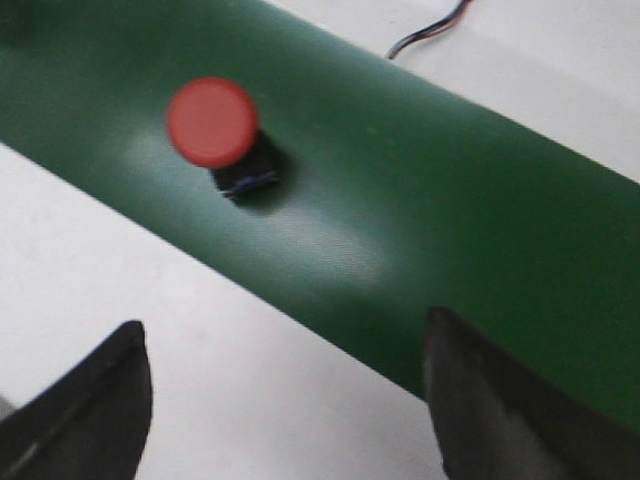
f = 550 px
[request] How far must I push the gripper forward so the fingertips line up with the green conveyor belt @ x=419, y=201?
[reply] 16.7 cm ahead.
[request] What distance lies between the red button and the tips of the gripper?
[reply] Something like 11.2 cm.
[request] How far do I need to slide sideways to line up with the green conveyor belt?
[reply] About 6.7 cm to the right.
